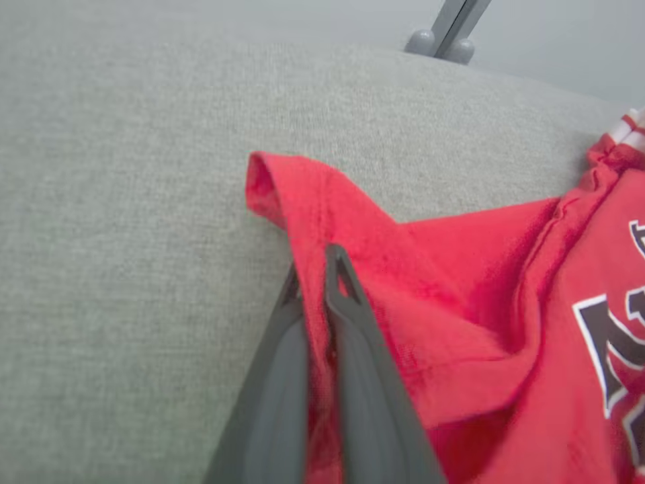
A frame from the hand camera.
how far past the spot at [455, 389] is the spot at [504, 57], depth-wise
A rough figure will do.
401 millimetres
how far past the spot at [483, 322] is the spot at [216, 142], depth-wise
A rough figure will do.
22 millimetres
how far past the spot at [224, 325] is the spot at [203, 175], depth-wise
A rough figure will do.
26 millimetres
